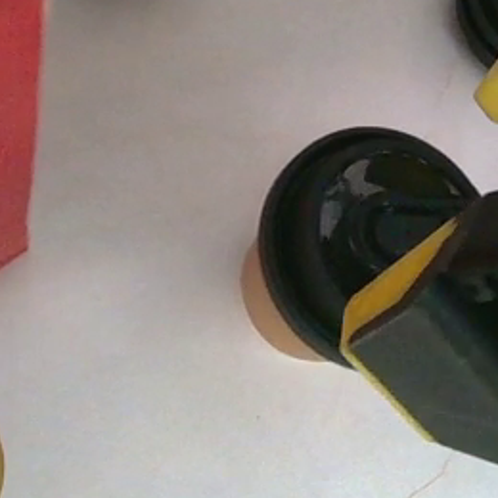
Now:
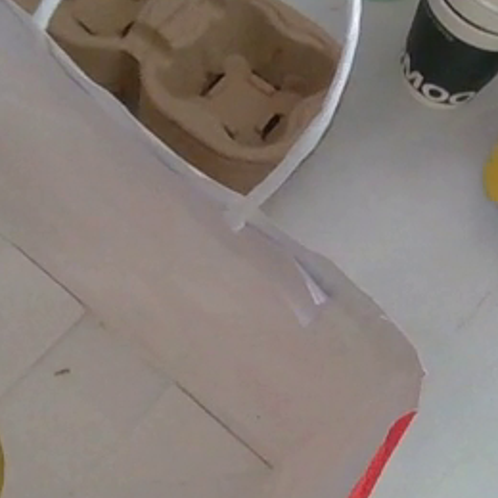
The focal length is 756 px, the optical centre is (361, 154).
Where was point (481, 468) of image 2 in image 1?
hidden
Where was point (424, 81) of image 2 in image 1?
out of view
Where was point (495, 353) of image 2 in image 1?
hidden
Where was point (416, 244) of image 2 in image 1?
[342, 69]
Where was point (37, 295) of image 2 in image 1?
out of view
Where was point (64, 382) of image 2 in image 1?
out of view
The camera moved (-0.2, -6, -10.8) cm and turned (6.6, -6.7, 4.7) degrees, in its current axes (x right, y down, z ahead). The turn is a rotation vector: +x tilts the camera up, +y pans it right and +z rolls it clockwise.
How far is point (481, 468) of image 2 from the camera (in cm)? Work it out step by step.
Match in image 1: hidden, so can't triangulate
Estimated depth ≈ 44.7 cm
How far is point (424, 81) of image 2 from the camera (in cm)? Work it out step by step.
Match in image 1: out of view, so can't triangulate
Estimated depth ≈ 53.6 cm
